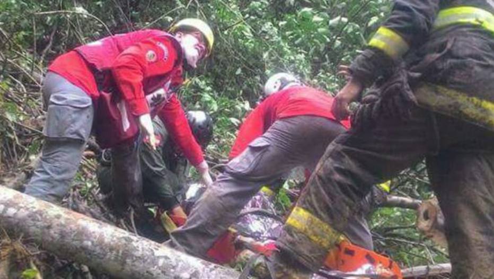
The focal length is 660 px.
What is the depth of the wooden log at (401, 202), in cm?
478.5
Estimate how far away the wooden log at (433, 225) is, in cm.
323.2
